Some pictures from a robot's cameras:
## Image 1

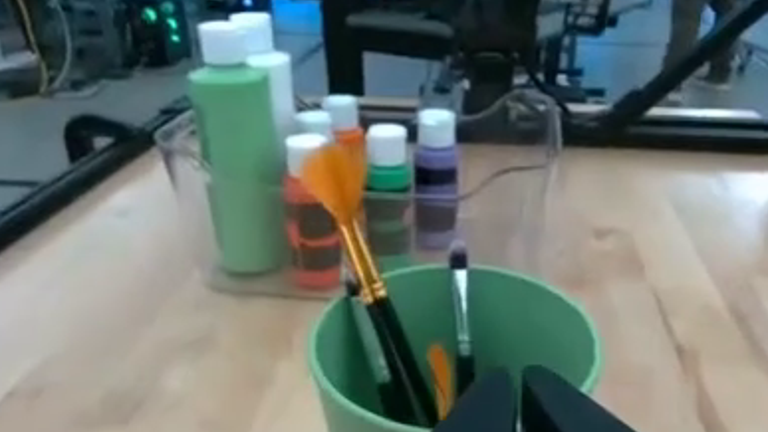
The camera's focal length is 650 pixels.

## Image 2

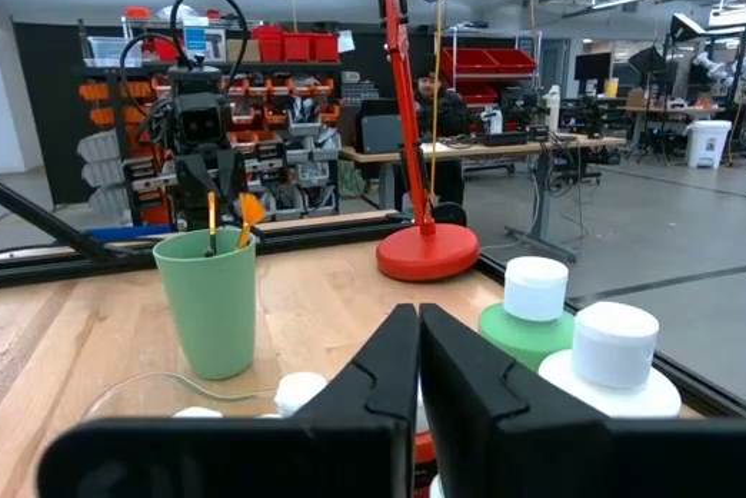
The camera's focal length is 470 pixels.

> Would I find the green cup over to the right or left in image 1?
right
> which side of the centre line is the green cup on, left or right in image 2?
left
